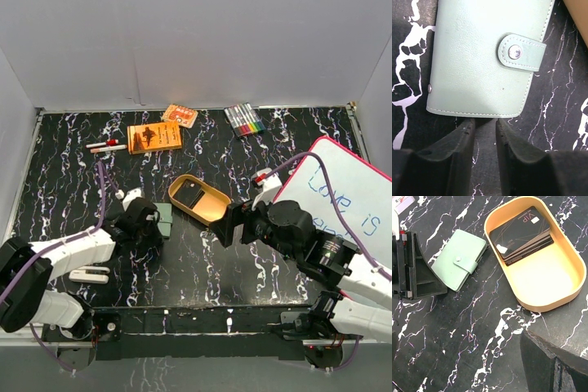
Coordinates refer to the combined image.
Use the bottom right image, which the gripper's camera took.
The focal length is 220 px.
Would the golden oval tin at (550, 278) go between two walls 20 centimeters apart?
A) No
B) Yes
B
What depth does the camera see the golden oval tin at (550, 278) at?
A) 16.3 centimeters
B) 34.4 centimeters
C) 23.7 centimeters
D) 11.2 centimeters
B
